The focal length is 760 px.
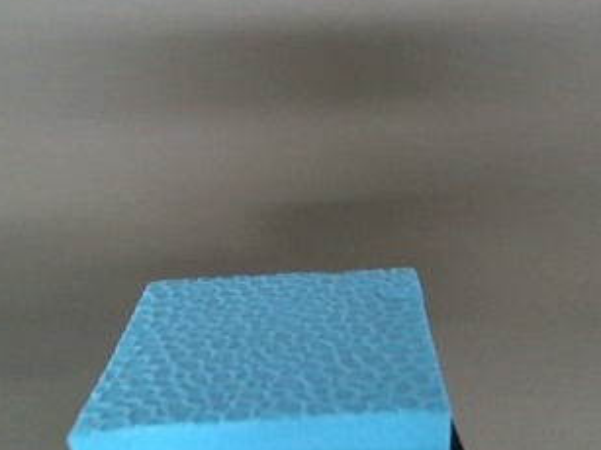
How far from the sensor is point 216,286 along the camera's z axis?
17.1 cm

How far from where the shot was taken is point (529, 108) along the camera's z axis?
0.922 feet

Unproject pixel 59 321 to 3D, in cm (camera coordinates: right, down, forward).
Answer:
(-9.2, 3.6, 29.8)

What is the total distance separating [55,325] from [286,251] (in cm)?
9.3

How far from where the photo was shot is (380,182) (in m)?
0.29

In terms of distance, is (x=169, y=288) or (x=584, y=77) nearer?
(x=169, y=288)

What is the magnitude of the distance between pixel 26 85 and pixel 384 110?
0.414ft

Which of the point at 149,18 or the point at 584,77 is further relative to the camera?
the point at 584,77

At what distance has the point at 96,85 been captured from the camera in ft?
0.86

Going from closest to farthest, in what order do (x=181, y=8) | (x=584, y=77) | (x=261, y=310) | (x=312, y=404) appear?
(x=312, y=404)
(x=261, y=310)
(x=181, y=8)
(x=584, y=77)

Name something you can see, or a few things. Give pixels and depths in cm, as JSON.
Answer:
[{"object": "light blue block", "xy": [271, 400], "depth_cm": 12.8}]

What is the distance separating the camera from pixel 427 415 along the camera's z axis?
4.81 inches

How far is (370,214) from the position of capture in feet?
0.96

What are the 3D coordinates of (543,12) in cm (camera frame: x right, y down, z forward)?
(8.8, -7.7, 26.6)

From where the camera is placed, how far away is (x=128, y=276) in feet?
0.96

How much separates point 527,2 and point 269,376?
18.9 cm

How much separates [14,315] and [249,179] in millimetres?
104

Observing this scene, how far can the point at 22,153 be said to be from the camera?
27.0 cm
